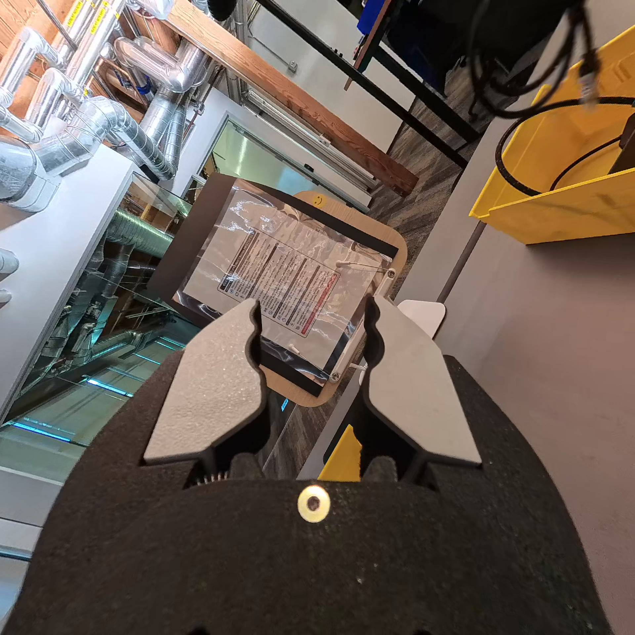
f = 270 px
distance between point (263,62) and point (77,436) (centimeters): 489
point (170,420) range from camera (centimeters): 7
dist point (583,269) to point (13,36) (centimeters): 378
